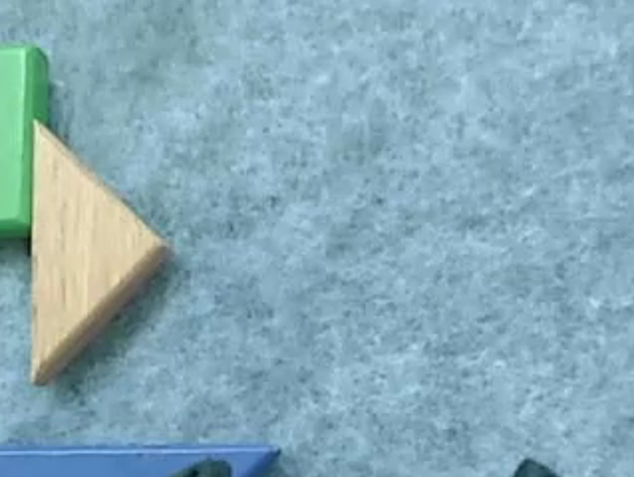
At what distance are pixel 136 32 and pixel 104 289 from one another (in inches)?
2.07

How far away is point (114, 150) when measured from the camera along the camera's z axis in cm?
17.3

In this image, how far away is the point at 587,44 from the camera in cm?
16.6

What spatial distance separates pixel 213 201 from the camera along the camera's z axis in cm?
16.8

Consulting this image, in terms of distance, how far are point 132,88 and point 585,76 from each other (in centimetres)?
8.4

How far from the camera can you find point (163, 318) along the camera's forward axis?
0.542ft

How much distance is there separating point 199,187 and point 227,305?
0.91 inches

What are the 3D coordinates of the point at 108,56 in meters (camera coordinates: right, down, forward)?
(-0.041, -0.035, 0.177)

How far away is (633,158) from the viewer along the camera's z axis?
0.527 ft

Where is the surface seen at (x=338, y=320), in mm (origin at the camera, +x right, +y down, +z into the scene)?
(4, 15, 162)

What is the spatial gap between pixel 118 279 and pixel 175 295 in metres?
0.01

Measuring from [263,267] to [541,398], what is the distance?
2.15 inches

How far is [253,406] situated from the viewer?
16.0cm

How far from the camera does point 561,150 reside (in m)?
0.16

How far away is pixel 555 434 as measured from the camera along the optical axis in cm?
15.4

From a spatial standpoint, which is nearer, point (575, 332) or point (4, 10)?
point (575, 332)

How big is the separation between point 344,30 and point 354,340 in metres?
0.06

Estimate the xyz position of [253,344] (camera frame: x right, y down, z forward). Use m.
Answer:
(-0.012, 0.019, 0.162)

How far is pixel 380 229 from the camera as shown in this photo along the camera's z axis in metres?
0.16

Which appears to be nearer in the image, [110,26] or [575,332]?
[575,332]
